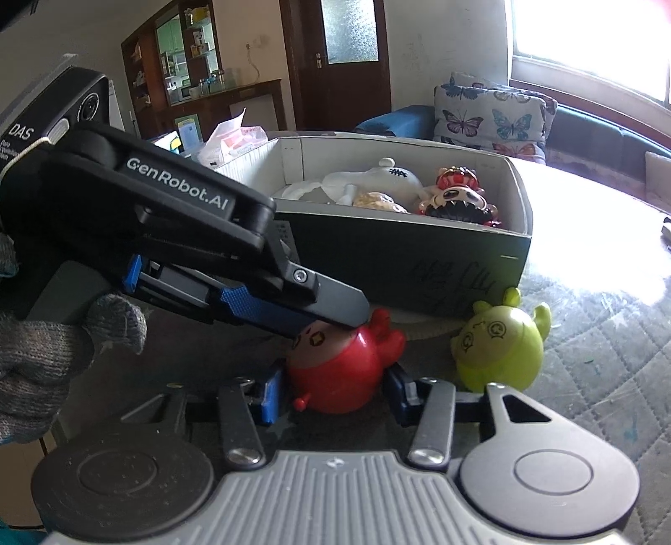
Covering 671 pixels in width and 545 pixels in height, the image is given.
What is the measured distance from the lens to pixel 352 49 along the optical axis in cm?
193.5

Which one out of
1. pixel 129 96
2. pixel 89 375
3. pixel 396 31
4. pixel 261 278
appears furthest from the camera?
pixel 129 96

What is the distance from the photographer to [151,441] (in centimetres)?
5.4

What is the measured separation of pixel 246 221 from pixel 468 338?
11.5 cm

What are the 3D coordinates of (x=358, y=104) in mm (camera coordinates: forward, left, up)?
(2093, -176, 1426)

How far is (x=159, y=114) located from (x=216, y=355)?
291.3 centimetres

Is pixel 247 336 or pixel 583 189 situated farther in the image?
pixel 583 189

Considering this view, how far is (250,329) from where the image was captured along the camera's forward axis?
0.21 meters

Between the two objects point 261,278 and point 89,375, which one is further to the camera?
point 89,375

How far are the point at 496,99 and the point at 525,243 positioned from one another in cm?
155.0

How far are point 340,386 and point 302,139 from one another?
0.32 meters

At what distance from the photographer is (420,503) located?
43 millimetres

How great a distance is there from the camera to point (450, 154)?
29.6 cm

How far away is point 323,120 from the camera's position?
234.1 centimetres

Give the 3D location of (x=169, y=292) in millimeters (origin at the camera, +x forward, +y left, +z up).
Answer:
(145, 85, -2)

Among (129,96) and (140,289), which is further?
(129,96)

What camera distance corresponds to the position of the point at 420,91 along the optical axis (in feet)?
5.39

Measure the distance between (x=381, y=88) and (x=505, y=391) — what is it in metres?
2.25

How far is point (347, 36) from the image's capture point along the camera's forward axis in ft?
6.17

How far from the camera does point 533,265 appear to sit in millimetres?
236

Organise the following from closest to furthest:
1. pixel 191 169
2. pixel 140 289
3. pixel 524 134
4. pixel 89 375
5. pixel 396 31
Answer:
pixel 191 169 → pixel 140 289 → pixel 89 375 → pixel 524 134 → pixel 396 31

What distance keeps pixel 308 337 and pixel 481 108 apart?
1.62m

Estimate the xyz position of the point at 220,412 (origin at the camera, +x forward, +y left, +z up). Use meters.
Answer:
(0.073, 0.030, -0.032)
